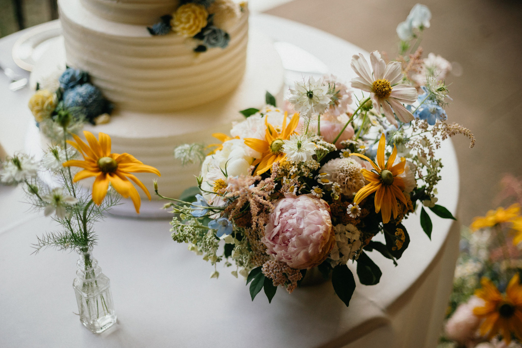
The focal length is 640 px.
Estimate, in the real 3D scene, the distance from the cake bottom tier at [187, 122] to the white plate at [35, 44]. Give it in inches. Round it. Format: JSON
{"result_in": 18}

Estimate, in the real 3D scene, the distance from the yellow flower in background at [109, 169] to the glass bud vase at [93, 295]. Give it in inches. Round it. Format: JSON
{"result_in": 7}

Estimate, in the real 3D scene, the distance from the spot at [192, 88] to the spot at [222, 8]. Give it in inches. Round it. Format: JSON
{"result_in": 5}

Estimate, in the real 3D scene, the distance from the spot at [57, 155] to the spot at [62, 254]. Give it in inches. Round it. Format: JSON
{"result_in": 10}

